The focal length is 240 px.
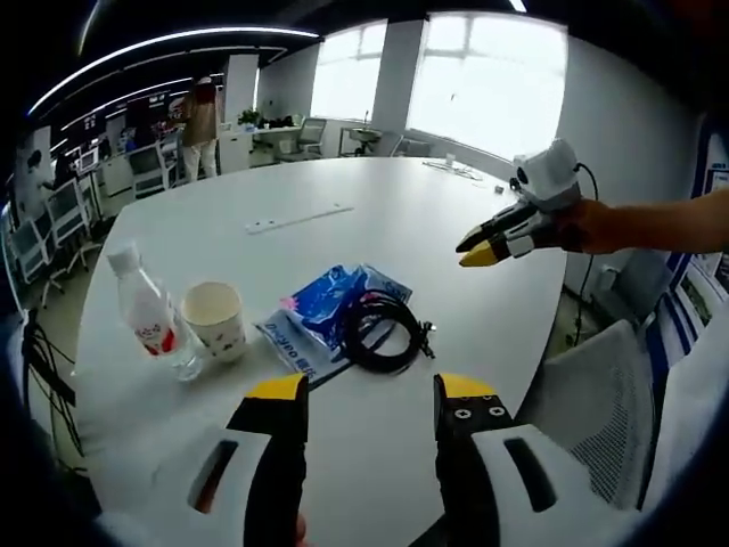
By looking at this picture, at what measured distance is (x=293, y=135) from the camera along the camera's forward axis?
301.8 centimetres

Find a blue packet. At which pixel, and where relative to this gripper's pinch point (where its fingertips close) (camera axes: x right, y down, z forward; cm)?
[330, 313], offset (-4.7, 0.1, 16.0)

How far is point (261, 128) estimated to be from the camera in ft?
9.039

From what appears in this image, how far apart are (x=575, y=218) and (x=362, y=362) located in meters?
0.305

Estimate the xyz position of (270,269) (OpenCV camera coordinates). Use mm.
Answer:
(-175, -3, 389)

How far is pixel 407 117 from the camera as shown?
2535mm

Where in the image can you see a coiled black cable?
(382, 331)

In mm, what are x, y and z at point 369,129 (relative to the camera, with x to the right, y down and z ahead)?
(-33, -1997, 2972)

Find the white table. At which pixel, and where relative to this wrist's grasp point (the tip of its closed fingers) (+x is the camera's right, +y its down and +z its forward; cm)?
(341, 245), offset (-6.0, -10.2, 35.8)

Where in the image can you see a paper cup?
(213, 320)

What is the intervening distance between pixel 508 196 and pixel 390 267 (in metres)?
1.129

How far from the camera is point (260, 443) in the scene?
2.00 inches

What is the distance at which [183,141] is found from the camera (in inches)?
63.68

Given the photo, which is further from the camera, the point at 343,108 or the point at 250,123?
the point at 343,108

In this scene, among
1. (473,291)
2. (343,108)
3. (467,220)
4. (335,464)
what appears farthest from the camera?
(343,108)

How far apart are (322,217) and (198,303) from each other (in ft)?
1.322

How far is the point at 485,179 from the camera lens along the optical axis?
1.473m

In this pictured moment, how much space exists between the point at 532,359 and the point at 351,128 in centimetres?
371.1

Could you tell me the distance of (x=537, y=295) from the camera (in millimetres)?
436

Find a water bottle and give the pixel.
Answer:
(148, 313)

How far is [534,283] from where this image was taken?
1.562ft

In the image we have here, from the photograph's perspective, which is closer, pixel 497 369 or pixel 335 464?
pixel 335 464
